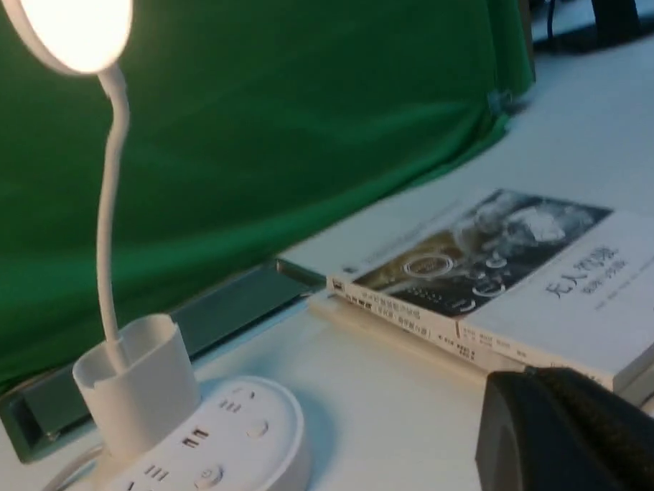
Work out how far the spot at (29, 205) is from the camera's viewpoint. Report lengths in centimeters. The camera is 48.7 centimeters from the spot at (29, 205).
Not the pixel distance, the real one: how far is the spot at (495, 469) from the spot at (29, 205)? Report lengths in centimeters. They're about 46.1 centimeters apart.
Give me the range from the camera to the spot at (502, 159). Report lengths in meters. Roughly 0.719 meters from the viewpoint.
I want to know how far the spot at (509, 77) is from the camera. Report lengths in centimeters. It's roughly 83.6 centimeters from the lens.
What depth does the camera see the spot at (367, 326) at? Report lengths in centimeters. Depth: 48.6 centimeters.
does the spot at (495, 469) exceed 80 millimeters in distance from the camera Yes
